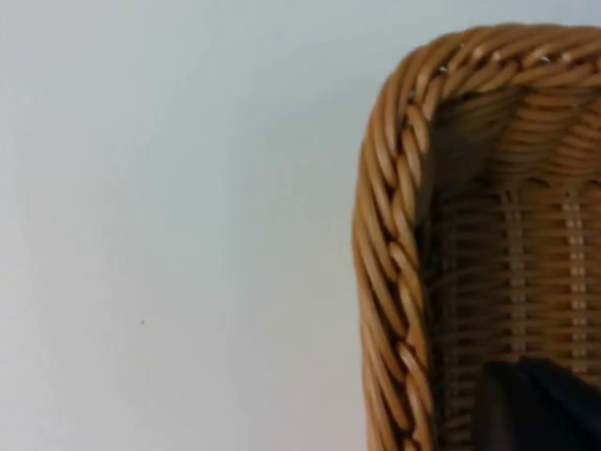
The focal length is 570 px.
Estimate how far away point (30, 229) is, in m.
0.195
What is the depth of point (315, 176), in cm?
20.7
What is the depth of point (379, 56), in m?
0.212
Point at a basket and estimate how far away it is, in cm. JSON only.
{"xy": [476, 216], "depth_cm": 20.2}
